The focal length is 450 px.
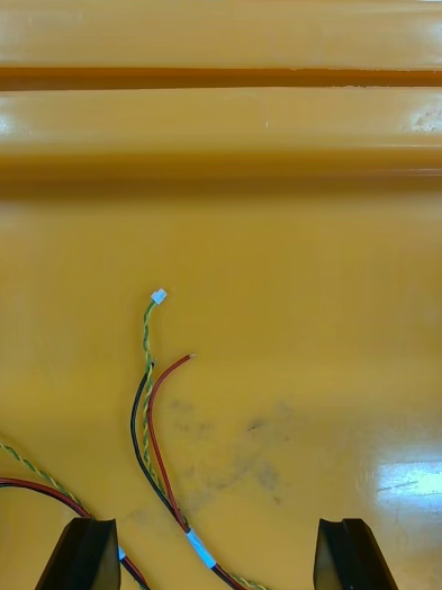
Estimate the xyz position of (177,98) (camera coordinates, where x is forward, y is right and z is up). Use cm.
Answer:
(11.0, -1.1, 4.8)

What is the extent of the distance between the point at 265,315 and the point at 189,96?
0.337 ft

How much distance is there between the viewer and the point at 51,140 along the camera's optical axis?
111 mm

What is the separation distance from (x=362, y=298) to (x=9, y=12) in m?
0.155

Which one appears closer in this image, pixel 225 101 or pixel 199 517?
pixel 225 101

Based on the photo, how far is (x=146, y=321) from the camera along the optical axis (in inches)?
7.38

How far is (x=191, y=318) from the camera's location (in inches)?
7.47

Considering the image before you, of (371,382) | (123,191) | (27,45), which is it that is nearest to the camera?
(27,45)

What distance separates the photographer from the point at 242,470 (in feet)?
0.682

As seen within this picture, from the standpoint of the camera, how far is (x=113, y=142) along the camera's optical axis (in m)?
0.112

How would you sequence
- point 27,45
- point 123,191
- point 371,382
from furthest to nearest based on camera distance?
point 371,382, point 123,191, point 27,45

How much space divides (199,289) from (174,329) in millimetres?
20

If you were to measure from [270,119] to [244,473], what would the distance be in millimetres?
161

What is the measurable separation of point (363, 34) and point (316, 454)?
171 millimetres

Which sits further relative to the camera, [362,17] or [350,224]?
[350,224]

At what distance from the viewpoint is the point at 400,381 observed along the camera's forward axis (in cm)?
20.1

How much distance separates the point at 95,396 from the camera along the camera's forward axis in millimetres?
196

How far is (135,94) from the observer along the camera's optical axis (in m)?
0.109

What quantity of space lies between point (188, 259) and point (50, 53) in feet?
0.303

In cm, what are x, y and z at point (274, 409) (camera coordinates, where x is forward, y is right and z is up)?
(20.1, 2.5, -5.2)

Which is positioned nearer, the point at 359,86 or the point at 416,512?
the point at 359,86

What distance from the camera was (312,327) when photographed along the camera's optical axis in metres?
0.193

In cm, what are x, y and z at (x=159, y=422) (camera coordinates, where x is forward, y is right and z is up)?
(20.0, -2.8, -5.8)
